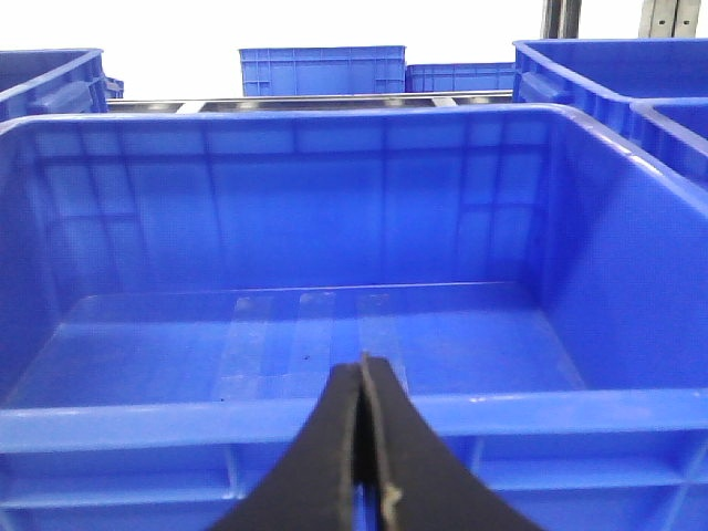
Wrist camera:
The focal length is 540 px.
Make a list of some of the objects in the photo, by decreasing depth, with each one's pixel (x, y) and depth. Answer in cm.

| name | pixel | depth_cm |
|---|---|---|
| blue plastic bin | [469, 76] | 131.4 |
| blue plastic bin | [356, 70] | 113.9 |
| blue plastic bin | [599, 77] | 65.7 |
| blue plastic bin | [42, 81] | 51.8 |
| blue plastic bin | [179, 294] | 46.8 |

